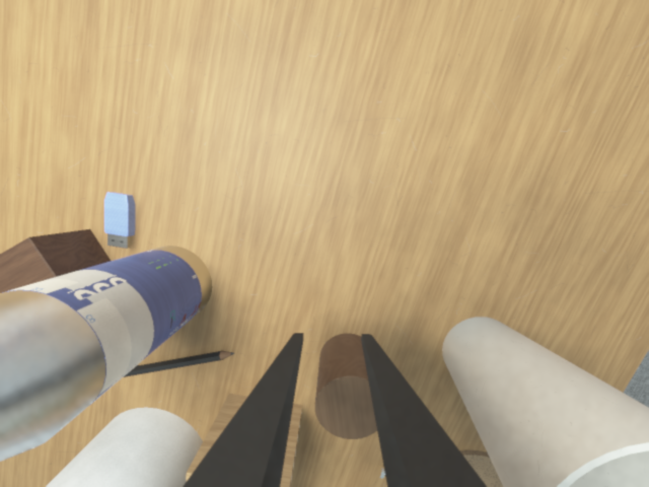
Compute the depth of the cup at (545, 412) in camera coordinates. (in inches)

The camera is 3.9 inches from the cup at (545, 412).

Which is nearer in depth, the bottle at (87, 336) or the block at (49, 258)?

The bottle is closest.

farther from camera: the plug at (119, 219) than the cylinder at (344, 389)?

yes

